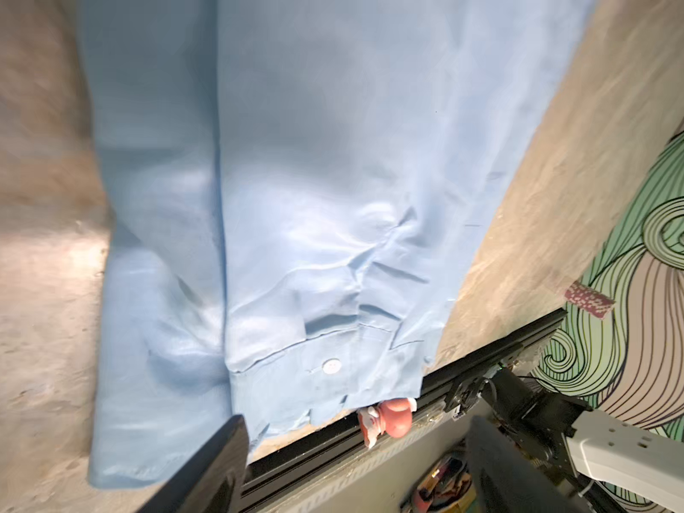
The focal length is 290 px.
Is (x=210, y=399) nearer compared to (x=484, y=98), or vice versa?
(x=484, y=98)

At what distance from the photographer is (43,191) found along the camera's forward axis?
96mm

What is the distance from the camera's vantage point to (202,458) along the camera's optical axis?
0.238 feet

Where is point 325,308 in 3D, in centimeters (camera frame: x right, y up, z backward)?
(-0.9, -2.8, -16.3)

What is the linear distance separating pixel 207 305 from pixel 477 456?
10.9 centimetres

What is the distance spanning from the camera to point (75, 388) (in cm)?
13.1

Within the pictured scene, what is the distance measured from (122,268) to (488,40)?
0.169 meters

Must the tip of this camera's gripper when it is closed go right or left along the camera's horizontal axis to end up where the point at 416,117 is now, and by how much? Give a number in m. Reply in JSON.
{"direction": "right", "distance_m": 0.028}

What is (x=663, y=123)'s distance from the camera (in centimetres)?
38.4

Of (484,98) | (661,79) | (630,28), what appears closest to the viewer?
(484,98)

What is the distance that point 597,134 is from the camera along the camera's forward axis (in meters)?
0.291

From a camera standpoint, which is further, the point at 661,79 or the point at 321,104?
the point at 661,79

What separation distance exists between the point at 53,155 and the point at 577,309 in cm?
81.8

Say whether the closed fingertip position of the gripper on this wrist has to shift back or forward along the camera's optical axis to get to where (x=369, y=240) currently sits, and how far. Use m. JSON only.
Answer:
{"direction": "forward", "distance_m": 0.053}

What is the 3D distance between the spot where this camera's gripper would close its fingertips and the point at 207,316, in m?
0.074

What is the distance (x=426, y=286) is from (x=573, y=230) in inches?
13.64

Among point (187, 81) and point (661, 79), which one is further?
point (661, 79)

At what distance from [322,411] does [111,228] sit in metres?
0.173

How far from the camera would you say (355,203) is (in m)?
0.129

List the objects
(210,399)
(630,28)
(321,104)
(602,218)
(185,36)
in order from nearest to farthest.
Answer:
(185,36) → (321,104) → (210,399) → (630,28) → (602,218)

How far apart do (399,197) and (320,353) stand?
0.318 feet

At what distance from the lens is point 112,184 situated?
9.1 cm

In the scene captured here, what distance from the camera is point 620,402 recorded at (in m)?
0.562

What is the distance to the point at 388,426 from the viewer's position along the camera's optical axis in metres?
0.285

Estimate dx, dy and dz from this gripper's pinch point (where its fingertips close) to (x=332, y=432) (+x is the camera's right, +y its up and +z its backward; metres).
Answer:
(-0.013, -0.110, -0.188)

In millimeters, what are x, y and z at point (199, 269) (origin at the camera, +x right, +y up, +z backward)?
(-55, -5, -113)

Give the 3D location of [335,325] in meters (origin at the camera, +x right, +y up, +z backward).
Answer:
(-0.003, -0.039, -0.170)
